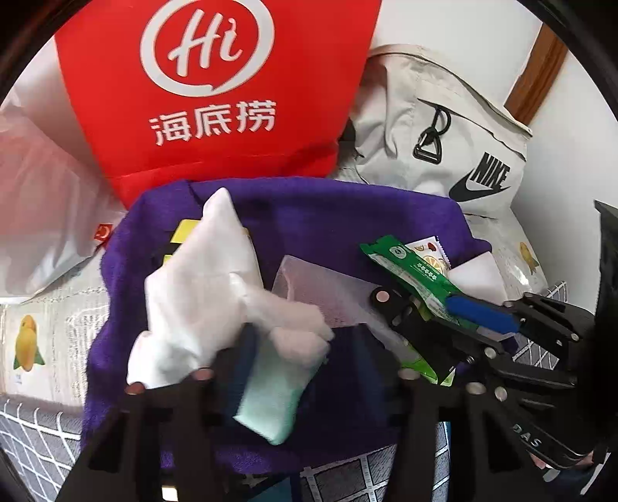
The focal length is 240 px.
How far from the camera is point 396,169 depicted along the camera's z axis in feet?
0.72

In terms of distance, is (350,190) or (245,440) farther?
(350,190)

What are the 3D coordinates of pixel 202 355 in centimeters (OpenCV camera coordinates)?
(-4.4, 3.7, 9.1)

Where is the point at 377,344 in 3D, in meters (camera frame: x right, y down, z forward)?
(0.032, 0.033, 0.096)

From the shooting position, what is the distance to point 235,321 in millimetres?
107

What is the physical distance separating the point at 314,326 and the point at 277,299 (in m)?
0.03

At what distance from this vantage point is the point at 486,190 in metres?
0.23

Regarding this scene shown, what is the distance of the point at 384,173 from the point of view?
23.0 cm

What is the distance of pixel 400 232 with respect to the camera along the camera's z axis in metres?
0.23

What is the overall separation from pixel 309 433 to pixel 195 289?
119mm

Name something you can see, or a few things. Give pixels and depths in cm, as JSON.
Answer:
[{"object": "purple towel", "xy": [347, 216], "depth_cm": 22.3}, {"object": "mint-green packet", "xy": [274, 402], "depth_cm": 11.8}]

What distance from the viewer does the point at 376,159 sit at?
23.2 cm

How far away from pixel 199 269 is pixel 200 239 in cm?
1.7

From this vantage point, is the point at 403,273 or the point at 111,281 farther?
the point at 403,273

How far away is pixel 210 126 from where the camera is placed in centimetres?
14.5

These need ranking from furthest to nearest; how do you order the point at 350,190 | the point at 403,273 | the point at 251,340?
the point at 350,190 → the point at 403,273 → the point at 251,340

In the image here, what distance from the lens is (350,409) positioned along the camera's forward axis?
0.15 m

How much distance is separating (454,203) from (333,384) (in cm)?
23.2
